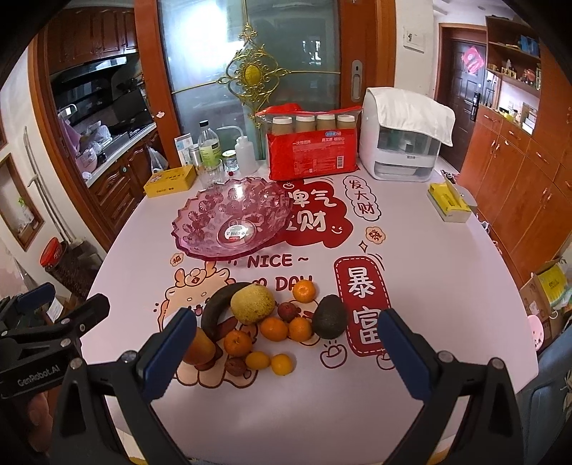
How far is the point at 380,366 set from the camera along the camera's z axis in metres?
0.293

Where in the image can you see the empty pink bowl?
(232, 221)

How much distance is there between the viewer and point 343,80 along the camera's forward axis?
56.4 cm

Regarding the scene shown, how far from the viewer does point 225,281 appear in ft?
1.387

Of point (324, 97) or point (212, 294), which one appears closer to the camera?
point (212, 294)

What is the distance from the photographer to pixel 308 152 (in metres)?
0.595

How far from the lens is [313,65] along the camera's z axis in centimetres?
53.9

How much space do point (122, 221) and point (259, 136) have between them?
126.8 cm

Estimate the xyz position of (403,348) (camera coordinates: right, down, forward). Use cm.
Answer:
(5.2, 4.6, 7.9)

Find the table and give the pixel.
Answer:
(446,286)

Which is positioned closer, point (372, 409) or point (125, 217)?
point (372, 409)

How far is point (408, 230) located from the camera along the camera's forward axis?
49.0 centimetres

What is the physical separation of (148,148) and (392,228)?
203.1 centimetres

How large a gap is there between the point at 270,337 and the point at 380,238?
0.334 m

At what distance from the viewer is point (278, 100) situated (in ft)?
2.085

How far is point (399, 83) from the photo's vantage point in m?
0.526

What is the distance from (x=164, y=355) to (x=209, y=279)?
37.0cm

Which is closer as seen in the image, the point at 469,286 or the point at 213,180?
the point at 469,286

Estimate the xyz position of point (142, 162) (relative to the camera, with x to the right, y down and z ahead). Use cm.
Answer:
(-126.0, -73.2, 150.6)
